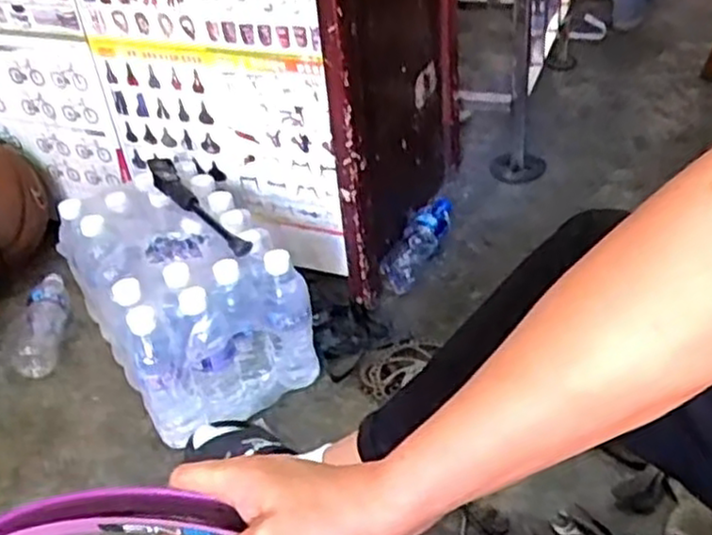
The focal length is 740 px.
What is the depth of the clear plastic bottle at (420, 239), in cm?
124.5
